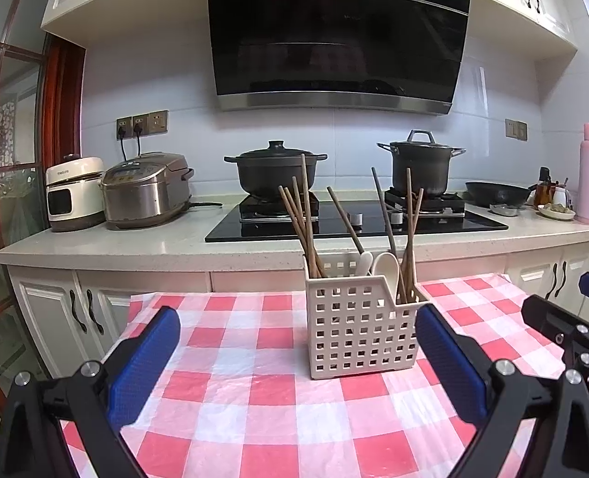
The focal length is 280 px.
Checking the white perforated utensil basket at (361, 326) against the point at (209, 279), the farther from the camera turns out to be the point at (209, 279).
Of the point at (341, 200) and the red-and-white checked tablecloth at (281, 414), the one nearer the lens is the red-and-white checked tablecloth at (281, 414).
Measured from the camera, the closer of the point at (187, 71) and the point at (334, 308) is the point at (334, 308).
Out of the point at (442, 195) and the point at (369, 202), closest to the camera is the point at (442, 195).
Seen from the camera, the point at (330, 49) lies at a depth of 31.3 inches.
